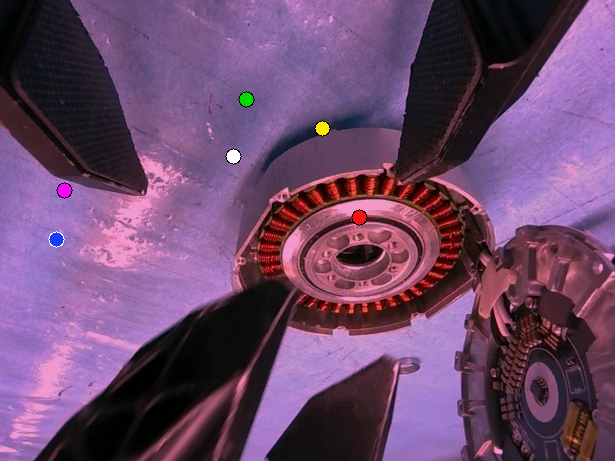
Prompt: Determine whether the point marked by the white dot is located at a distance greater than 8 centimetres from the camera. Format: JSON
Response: {"result": true}

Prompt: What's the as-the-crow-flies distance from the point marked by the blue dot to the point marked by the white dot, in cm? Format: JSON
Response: {"result_cm": 10.7}

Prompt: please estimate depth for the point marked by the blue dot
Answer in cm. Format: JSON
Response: {"result_cm": 18.4}

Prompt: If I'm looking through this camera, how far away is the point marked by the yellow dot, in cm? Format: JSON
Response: {"result_cm": 13.7}

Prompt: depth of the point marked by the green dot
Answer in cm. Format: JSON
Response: {"result_cm": 13.0}

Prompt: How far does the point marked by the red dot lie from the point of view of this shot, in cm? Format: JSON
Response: {"result_cm": 12.6}

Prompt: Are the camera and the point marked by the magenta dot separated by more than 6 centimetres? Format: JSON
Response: {"result": true}

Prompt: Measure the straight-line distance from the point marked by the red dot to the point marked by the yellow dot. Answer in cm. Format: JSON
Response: {"result_cm": 3.6}

